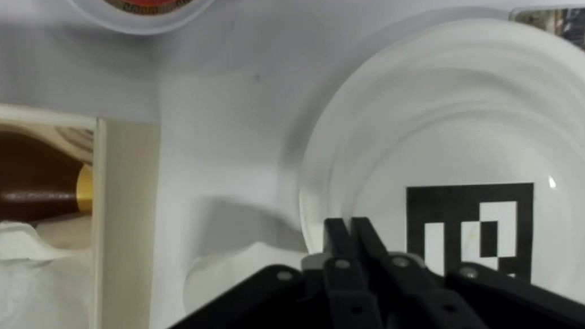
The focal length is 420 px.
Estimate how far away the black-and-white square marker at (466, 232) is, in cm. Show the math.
Real size ≈ 6.1 cm
Edge pixels: (407, 232), (532, 232)
Size in the image = 532 - 407 = 125 px
Depth = focal length * real size / size in the image = 420 * 6.1 / 125 = 20.5 cm
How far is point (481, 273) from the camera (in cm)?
12.0
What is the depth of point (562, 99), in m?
0.189
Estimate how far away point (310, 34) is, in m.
0.194
